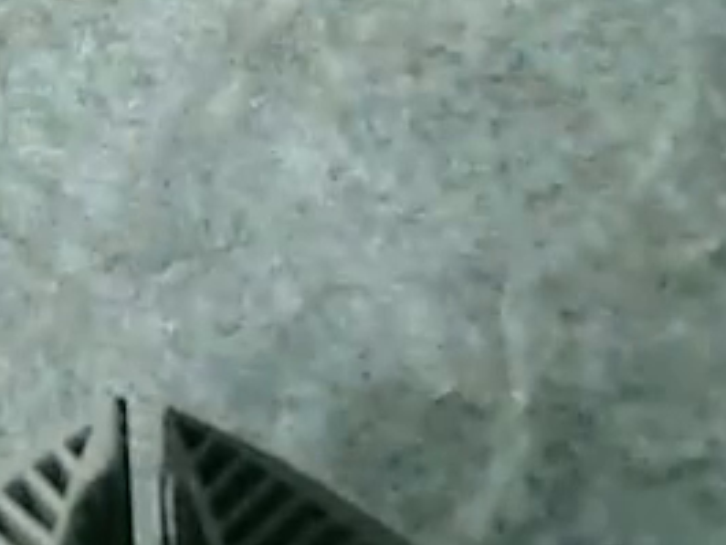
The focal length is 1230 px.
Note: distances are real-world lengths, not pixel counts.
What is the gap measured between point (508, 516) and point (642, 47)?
6.4 cm

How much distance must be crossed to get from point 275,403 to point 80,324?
0.092 feet

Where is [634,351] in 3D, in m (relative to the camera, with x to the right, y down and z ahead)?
(0.033, 0.010, 0.154)

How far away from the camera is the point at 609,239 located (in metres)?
0.159

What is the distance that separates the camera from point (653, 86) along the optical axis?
16.4cm

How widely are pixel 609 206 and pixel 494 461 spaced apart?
0.118ft

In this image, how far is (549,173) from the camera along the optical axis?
162 mm

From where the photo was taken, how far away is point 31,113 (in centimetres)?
16.9

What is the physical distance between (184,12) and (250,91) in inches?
0.63

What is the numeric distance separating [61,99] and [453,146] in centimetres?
5.5

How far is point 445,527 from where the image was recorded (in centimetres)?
15.0

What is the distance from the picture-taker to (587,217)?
0.524 ft

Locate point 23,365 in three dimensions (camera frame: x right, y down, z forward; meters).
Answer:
(-0.044, 0.012, 0.159)

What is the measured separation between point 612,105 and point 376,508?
61 mm

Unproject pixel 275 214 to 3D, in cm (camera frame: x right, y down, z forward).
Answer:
(-1.2, -0.8, 16.3)

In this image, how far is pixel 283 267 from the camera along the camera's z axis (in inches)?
6.31

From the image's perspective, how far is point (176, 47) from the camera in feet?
0.560

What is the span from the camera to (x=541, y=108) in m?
0.165
